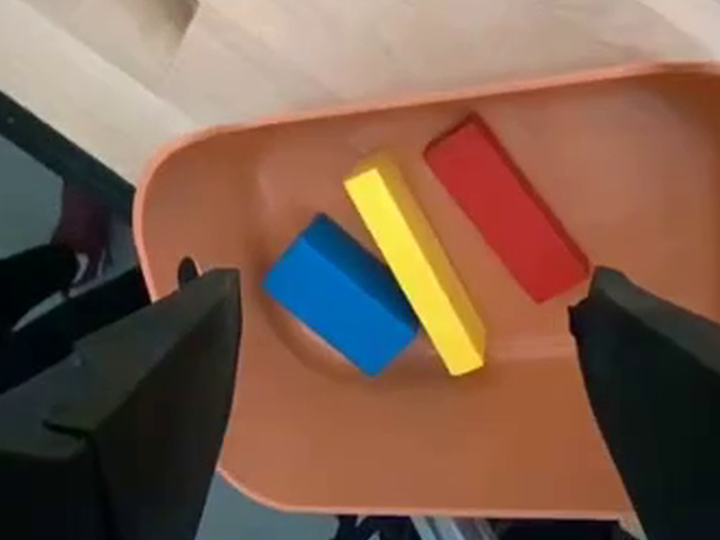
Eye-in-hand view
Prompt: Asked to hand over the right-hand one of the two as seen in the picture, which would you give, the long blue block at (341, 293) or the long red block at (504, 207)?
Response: the long red block

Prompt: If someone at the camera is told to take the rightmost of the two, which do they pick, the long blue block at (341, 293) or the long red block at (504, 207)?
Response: the long red block

